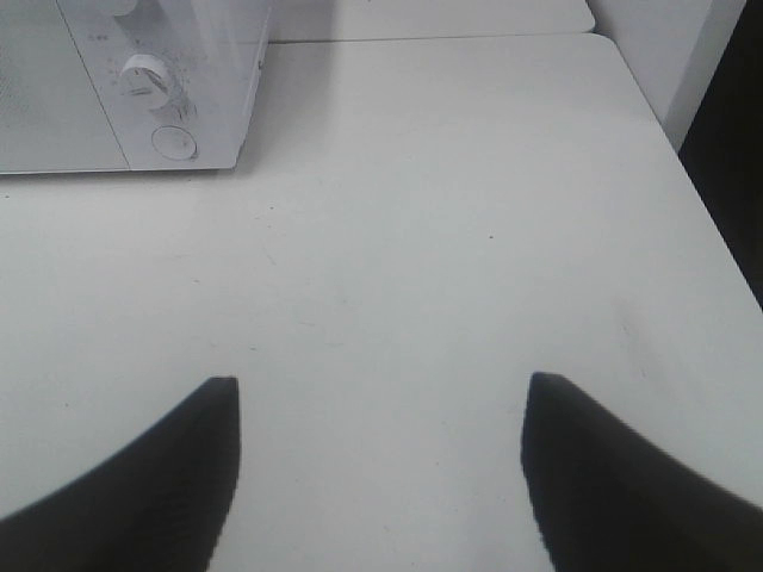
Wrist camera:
**Question:** Stitching this image onto the right end of a panorama, would the white round plastic knob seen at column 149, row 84 sit nearer the stitch line than the far edge?
**Answer:** yes

**Question:** Suppose the image were accidentally flipped top-to-bottom. On which side of centre would the white round plastic knob then be, right or left?
**Answer:** left

